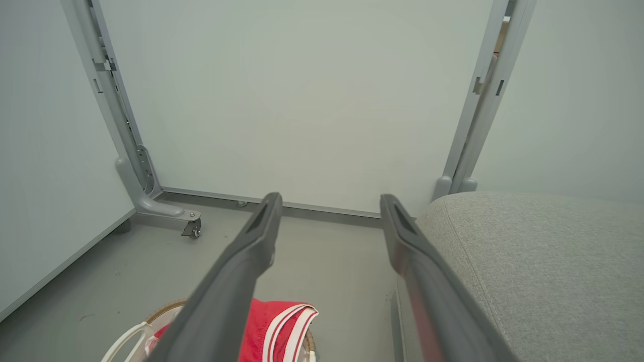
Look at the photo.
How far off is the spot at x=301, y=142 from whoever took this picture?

29 inches

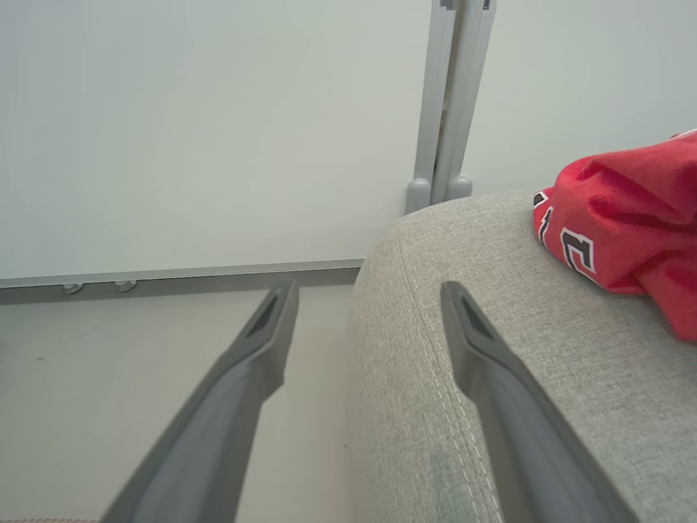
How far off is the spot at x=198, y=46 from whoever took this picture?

18 inches

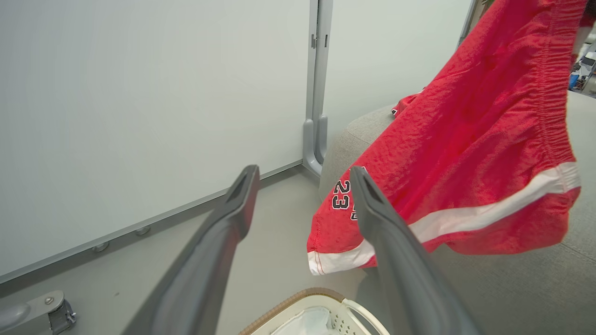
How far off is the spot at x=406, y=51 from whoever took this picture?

36 inches

